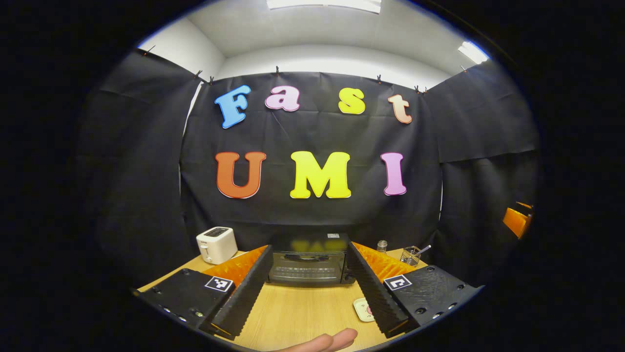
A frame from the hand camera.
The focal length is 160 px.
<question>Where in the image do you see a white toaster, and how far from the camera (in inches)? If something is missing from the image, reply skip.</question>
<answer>(216, 244), 19.9 in</answer>
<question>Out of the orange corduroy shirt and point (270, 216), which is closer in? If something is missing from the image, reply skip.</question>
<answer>skip</answer>
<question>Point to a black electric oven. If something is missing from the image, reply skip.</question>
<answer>(306, 262)</answer>
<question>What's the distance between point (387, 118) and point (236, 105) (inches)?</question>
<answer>37.9 in</answer>
